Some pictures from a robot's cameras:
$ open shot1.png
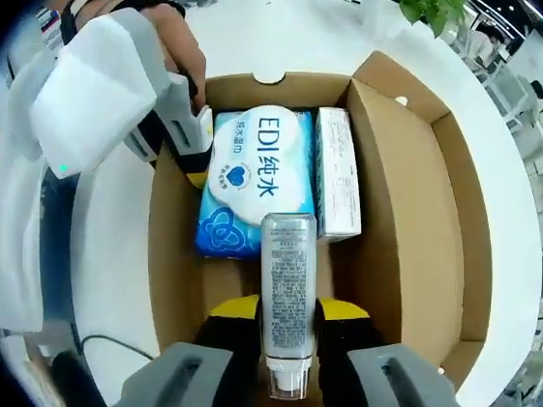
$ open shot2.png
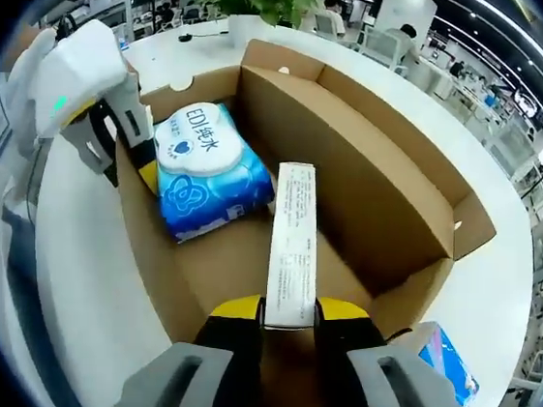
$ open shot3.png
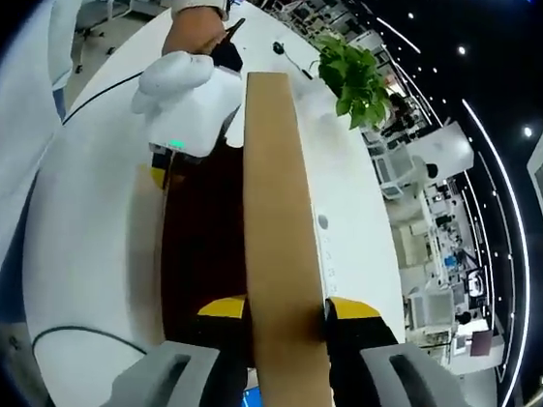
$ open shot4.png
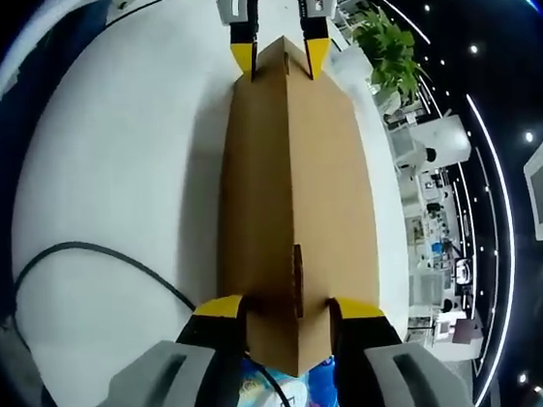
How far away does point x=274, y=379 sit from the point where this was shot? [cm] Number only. 11.9
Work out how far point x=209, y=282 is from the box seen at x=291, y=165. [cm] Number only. 12.0
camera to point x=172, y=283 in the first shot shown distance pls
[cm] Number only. 12.9
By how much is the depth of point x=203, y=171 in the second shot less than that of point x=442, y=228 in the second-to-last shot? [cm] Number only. 369.5
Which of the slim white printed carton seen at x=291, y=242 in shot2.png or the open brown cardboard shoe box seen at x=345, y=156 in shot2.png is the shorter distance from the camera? slim white printed carton
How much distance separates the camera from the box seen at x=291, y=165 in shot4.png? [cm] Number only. 11.9
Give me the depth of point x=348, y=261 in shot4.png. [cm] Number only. 13.9
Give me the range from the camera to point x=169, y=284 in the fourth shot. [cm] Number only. 13.6
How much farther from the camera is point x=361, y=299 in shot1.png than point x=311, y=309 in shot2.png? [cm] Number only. 4.9
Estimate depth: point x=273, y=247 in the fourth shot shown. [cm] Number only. 11.5
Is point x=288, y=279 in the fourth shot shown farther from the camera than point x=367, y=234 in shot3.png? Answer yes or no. No.
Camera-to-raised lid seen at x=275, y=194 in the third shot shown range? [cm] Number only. 12.4
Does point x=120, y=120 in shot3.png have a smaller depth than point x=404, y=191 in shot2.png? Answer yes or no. No.
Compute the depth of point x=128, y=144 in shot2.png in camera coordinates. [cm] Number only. 14.6
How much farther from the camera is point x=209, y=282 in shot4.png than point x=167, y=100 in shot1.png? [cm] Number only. 6.0
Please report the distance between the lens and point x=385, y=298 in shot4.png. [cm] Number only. 47.5
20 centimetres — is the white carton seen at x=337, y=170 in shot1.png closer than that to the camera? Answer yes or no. Yes.
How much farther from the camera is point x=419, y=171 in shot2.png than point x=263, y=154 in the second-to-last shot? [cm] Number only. 6.3
